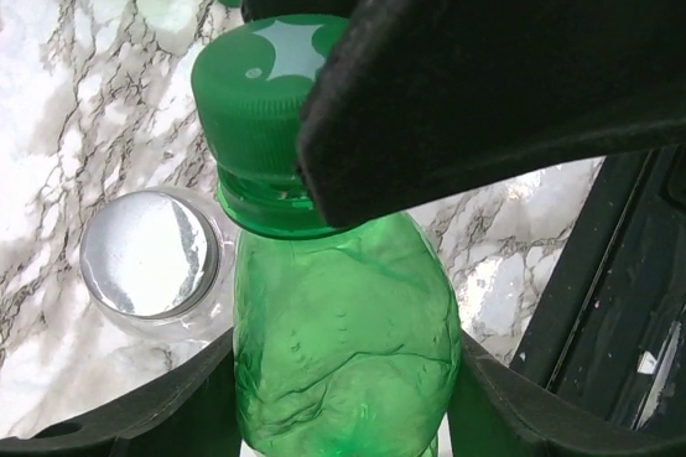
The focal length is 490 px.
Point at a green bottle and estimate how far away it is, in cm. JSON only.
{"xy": [348, 323], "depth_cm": 9.7}
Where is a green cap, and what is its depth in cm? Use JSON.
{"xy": [251, 78], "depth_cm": 6.4}
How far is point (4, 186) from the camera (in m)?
0.315
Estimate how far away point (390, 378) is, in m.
0.103
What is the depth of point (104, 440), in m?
0.068
